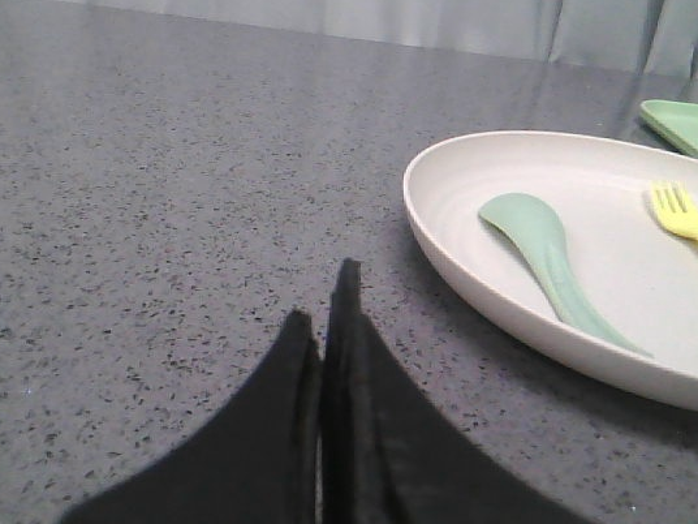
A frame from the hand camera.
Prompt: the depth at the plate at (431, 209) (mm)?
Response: 320 millimeters.

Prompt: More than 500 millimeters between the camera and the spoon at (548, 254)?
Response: No.

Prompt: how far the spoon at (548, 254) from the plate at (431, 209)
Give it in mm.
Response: 60 millimeters.

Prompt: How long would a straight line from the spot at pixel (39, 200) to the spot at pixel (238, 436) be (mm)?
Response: 266 millimeters.

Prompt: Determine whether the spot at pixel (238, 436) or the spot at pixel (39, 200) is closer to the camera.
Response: The spot at pixel (238, 436).

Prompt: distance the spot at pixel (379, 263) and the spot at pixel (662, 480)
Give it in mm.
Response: 137 millimeters.

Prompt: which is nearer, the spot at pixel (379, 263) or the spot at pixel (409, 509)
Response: The spot at pixel (409, 509).

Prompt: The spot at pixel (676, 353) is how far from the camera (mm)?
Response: 258 millimeters.

